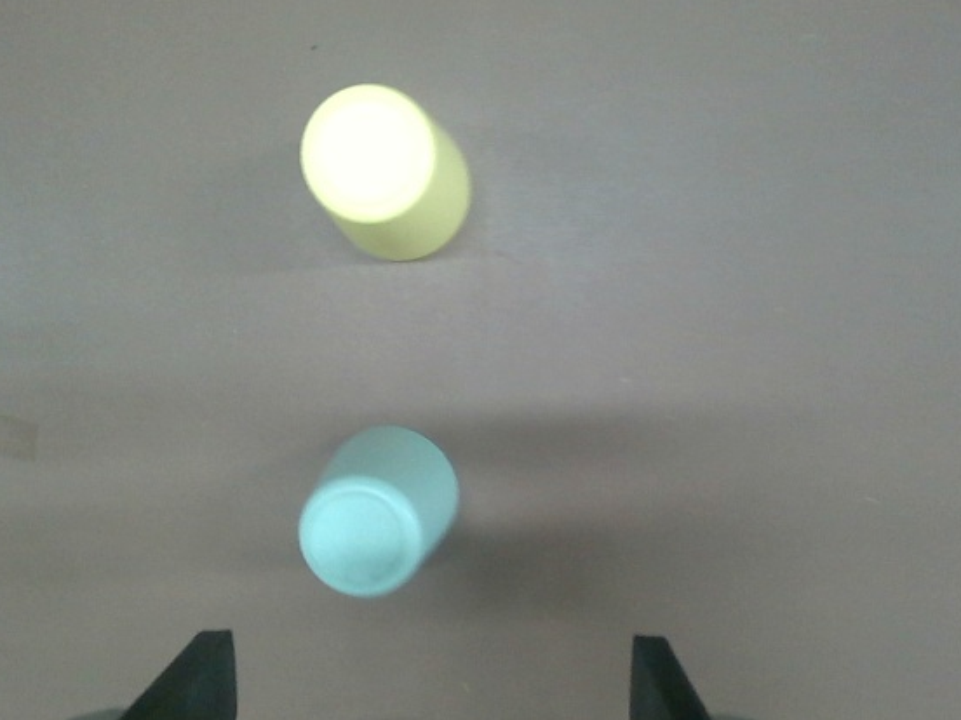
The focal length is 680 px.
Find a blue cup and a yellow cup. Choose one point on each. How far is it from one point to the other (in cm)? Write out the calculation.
Blue cup: pixel (382, 506), depth ≈ 29.4 cm
Yellow cup: pixel (385, 169), depth ≈ 27.8 cm
Offset across the image ≈ 14.2 cm
Depth offset = 29.4 - 27.8 = 1.6 cm
Distance = sqrt(offset across the image^2 + depth offset^2) = sqrt(14.2^2 + 1.6^2) = 14.3 cm
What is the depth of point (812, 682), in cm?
38.6
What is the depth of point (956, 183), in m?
0.35
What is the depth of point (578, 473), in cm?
37.6
